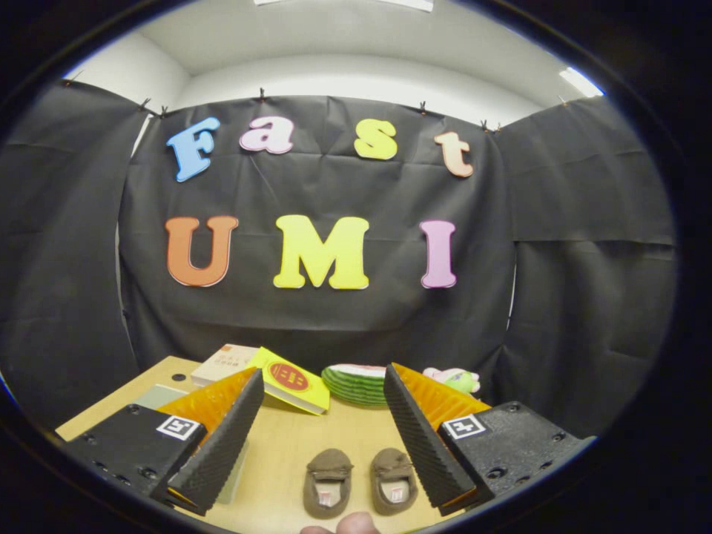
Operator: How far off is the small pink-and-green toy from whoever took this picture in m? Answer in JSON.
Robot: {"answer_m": 0.577}
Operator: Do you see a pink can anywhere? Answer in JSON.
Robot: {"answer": false}
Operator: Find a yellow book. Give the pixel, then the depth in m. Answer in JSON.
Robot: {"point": [292, 382], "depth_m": 0.568}
